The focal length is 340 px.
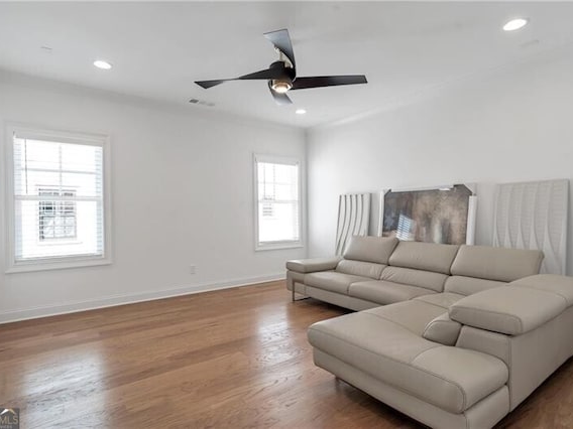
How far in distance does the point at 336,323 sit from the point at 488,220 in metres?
2.61

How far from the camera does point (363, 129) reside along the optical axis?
540 cm

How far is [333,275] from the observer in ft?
14.0

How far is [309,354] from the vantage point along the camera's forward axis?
2.90 m

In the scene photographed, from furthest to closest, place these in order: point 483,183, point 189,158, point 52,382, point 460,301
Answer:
point 189,158 > point 483,183 > point 52,382 > point 460,301

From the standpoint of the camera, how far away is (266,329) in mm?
3504

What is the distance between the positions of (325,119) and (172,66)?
285 centimetres

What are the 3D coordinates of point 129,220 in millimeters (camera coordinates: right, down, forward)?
(-2142, 76, 4533)

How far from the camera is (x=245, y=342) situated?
3.16 meters

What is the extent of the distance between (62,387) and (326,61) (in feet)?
12.1

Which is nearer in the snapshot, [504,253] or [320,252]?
[504,253]

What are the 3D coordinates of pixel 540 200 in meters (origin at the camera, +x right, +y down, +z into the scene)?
(2.54, -0.14, 3.42)

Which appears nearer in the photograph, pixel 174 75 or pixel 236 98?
pixel 174 75

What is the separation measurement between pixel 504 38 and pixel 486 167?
137 centimetres

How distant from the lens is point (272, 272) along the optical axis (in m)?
5.99

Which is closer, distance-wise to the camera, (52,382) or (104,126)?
(52,382)

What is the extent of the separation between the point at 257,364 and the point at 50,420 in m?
1.39

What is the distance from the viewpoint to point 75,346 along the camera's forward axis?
3083mm

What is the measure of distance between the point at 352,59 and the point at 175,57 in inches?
71.9

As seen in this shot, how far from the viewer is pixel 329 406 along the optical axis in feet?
6.99

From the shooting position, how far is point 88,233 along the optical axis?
4.27 m

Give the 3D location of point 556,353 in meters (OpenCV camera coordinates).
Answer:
(1.77, 0.92, 2.25)

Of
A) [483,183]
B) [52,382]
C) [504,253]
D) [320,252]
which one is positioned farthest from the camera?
[320,252]
